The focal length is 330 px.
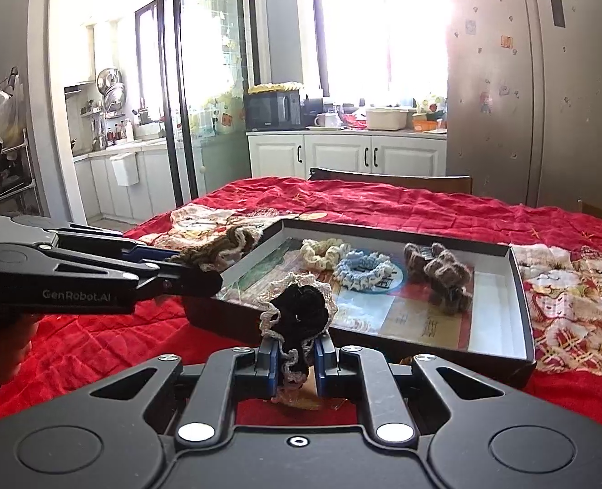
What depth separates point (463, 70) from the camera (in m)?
1.18

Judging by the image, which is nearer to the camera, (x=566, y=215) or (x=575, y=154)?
(x=566, y=215)

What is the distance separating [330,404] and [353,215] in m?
0.42

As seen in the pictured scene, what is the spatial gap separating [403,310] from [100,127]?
13.534 ft

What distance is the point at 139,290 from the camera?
0.504ft

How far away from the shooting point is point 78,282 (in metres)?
0.13

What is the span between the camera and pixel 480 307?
1.003 feet

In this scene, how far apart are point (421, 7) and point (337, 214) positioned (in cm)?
206.2

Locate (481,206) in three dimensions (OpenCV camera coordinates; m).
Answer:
(0.351, -0.075, 0.588)

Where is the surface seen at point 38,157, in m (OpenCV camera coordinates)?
(-1.140, -0.387, 1.110)

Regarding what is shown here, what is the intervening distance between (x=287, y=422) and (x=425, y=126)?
6.382 ft

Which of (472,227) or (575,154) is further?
(575,154)

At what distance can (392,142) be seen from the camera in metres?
1.82

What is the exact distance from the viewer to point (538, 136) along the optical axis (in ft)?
3.66

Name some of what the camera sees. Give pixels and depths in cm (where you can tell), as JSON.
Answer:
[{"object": "brown packet", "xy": [303, 393]}, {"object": "cream frill", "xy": [299, 315], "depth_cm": 12.7}, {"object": "cream scrunchie", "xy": [324, 251], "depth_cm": 43.2}]

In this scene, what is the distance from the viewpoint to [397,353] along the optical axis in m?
0.23

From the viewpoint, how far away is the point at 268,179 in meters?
0.83

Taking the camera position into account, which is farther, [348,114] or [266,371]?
[348,114]
